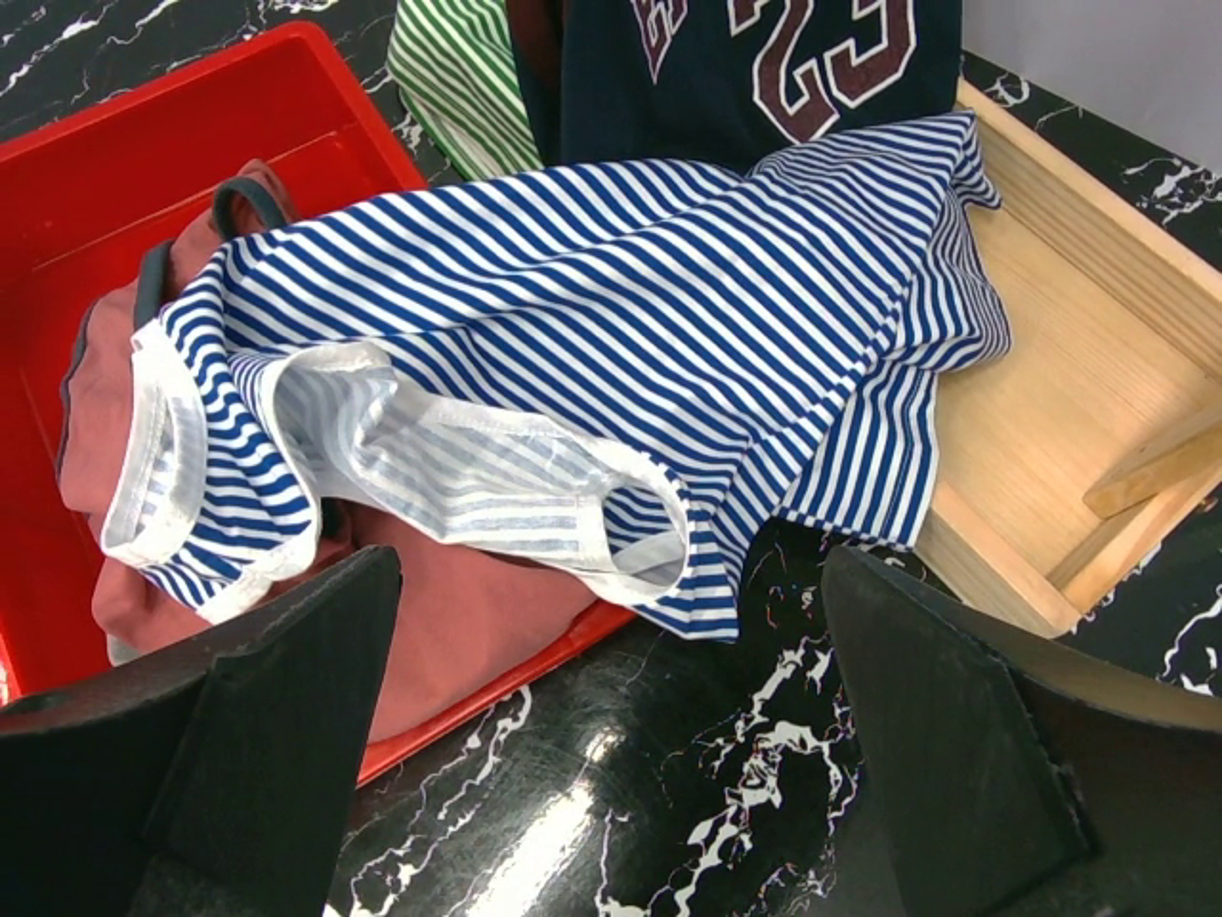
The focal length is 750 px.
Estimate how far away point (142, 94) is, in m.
0.455
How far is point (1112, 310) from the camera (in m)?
0.475
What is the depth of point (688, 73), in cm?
38.4
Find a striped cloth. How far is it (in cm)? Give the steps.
Pixel: (583, 371)
Opposite edges: (124, 474), (998, 354)
Apparent size = sqrt((998 - 124)^2 + (474 - 354)^2) = 882 px
True size: about 44.0 cm
Depth = focal length * true size / apparent size = 750 * 44.0 / 882 = 37.4 cm
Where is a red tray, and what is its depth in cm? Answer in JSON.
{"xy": [100, 186], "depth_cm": 47.7}
